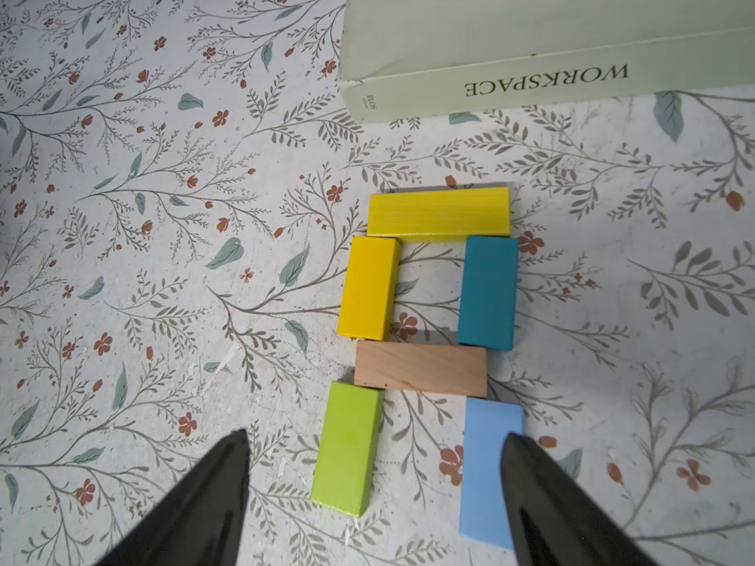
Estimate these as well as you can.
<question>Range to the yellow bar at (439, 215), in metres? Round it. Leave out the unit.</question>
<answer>0.23</answer>
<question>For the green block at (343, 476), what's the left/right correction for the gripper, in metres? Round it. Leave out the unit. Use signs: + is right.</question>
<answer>-0.02</answer>
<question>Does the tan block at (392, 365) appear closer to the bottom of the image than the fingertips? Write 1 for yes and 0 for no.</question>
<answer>0</answer>
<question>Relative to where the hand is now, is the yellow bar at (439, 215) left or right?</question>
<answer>right</answer>
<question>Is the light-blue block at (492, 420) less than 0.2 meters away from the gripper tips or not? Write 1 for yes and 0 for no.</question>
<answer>1</answer>
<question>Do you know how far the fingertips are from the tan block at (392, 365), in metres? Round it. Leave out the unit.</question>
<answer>0.11</answer>
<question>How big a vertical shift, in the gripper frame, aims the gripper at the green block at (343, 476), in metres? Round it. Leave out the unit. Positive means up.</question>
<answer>-0.10</answer>
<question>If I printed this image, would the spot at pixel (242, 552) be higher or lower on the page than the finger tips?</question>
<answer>lower</answer>
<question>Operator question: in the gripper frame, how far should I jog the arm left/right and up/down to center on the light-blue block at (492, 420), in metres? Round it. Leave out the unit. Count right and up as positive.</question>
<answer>[0.06, -0.07]</answer>
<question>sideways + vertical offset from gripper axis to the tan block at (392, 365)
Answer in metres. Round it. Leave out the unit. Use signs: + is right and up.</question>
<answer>[0.01, -0.06]</answer>
